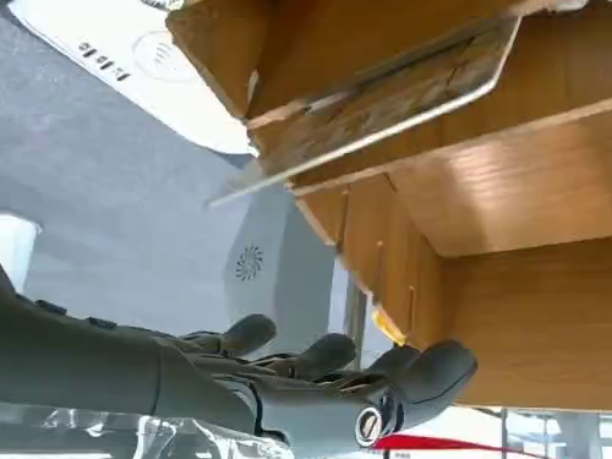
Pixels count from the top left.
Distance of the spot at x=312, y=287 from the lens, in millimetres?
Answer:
The camera is 1261 mm from the spot at x=312, y=287.
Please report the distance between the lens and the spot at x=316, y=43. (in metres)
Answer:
Looks like 0.143 m.
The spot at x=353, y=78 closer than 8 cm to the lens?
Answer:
No
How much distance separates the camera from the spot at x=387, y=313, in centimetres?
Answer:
19.2 cm or so.
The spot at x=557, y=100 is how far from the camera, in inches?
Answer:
Around 4.5 in.
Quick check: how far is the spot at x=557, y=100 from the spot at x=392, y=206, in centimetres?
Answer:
Looks like 9.6 cm.
